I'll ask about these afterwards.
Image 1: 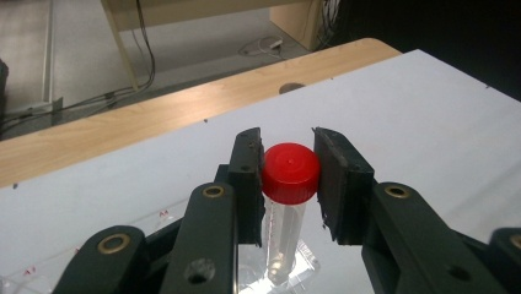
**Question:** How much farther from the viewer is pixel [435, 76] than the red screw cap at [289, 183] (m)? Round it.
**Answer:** 0.33 m

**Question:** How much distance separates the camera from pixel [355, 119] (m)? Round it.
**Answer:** 0.34 m

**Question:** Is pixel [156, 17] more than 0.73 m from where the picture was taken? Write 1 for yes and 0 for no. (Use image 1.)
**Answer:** 1

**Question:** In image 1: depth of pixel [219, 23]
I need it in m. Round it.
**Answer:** 2.15 m

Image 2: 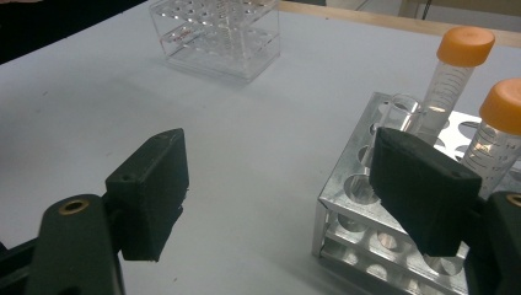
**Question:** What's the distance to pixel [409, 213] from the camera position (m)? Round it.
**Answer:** 0.08 m

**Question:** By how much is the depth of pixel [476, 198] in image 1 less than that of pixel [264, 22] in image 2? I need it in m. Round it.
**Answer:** 0.09 m

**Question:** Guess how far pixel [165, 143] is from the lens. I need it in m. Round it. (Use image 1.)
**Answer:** 0.30 m

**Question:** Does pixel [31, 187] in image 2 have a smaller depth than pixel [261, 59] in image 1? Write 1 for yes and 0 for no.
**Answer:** 1

